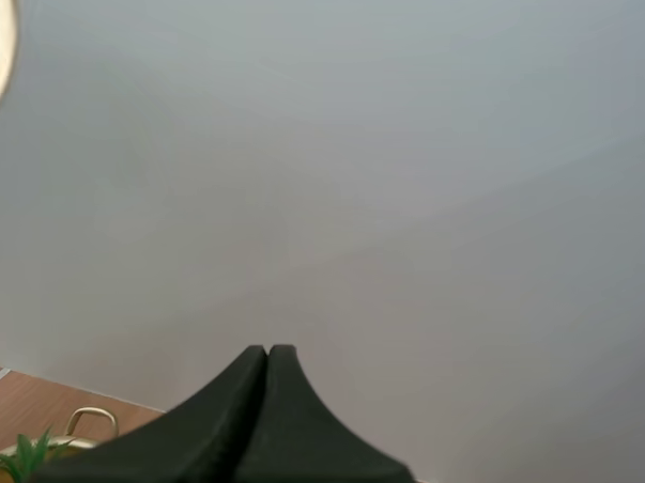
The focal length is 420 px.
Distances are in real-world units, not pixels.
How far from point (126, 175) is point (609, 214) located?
461mm

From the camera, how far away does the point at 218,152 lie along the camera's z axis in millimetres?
399

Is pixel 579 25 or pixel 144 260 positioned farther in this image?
pixel 144 260

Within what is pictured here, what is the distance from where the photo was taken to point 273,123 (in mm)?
379

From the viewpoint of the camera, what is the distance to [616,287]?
0.392m

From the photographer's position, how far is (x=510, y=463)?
50.0 cm

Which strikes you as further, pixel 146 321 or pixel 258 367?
pixel 146 321

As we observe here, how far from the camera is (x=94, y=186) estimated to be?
43.7 centimetres

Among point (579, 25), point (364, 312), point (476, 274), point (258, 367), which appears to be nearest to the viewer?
point (258, 367)

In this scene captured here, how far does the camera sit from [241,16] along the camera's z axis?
0.348m

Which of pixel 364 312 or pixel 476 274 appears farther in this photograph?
pixel 364 312

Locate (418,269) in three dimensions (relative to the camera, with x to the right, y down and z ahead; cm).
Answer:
(9.6, 2.8, 41.5)

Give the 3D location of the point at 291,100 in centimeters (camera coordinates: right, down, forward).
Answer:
(-2.8, -12.4, 36.9)

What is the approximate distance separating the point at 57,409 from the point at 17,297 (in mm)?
157

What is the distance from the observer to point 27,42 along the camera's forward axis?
0.386 m

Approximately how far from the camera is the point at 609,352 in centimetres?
42.1

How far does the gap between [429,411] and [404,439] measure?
0.057 metres

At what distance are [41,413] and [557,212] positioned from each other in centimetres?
64.7

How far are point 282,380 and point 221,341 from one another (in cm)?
42.7

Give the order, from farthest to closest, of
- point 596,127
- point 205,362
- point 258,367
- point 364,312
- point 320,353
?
point 205,362, point 320,353, point 364,312, point 596,127, point 258,367

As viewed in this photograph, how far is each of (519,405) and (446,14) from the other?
0.408m

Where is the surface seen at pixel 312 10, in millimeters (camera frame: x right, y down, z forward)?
(-8, -188, 338)

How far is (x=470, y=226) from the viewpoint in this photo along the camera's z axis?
0.390 meters
